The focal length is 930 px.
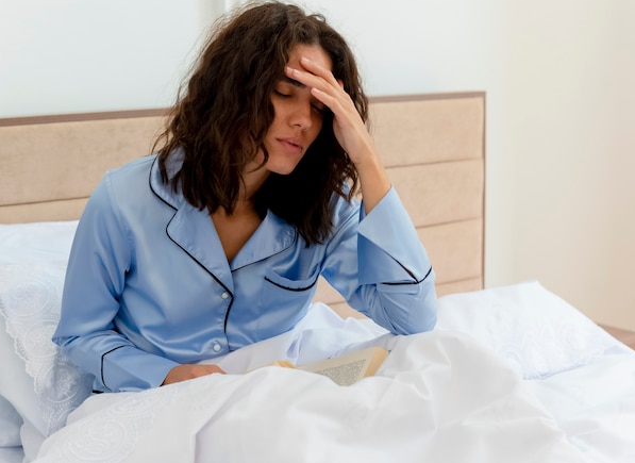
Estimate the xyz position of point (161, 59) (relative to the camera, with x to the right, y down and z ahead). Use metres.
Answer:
(-0.43, -0.47, 2.55)

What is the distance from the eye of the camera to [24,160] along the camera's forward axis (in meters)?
2.23

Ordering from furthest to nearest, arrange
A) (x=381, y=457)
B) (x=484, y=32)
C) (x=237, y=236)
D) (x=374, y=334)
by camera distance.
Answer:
(x=484, y=32) → (x=374, y=334) → (x=237, y=236) → (x=381, y=457)

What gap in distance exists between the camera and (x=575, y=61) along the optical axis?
348 cm

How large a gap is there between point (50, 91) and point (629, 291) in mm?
2424

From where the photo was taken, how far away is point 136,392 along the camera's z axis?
158 centimetres

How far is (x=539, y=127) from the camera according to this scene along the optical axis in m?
3.43

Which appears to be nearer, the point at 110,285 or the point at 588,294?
the point at 110,285

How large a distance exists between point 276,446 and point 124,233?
607mm

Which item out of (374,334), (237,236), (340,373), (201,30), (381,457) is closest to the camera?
(381,457)

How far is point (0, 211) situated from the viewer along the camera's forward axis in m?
2.22

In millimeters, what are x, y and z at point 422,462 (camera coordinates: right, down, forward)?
(154, 338, 1353)

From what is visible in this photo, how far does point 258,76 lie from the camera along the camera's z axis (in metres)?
1.63

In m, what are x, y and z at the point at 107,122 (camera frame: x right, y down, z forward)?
(-0.53, -0.27, 2.34)

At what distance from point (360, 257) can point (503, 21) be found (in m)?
1.76

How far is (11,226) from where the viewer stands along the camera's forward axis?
215 centimetres

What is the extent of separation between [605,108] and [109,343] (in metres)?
2.49

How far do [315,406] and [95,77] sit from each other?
141 cm

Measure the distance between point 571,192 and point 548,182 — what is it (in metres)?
0.13

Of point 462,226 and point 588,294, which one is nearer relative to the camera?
point 462,226

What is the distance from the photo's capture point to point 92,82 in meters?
2.44

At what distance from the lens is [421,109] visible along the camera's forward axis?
2.85 metres

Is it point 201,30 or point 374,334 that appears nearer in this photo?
point 374,334
